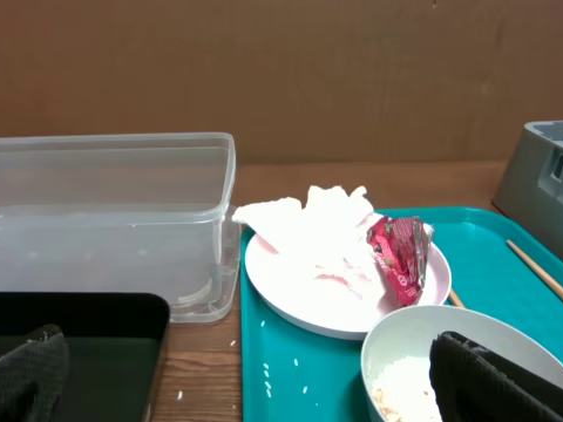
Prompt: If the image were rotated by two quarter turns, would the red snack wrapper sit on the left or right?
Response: left

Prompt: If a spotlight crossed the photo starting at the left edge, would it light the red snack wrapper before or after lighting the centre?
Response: after

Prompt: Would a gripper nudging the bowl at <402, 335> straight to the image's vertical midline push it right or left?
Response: left

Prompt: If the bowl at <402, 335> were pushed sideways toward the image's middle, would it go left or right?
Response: left

